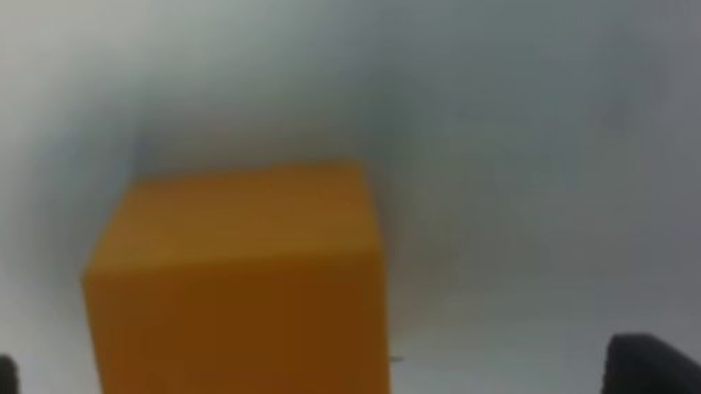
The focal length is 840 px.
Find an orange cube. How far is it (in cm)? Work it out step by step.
Pixel: (246, 325)
Edge pixels: (95, 346), (386, 331)
Span in the image = √((386 - 95)² + (346 - 331)²) = 291 px
Actual span ≈ 4.1 cm
Distance from the camera = focal length · actual span / span in the image = 840 · 4.1 / 291 = 11.8 cm
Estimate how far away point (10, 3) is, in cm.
14.8
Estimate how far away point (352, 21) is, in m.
0.149
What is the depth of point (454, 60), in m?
0.150
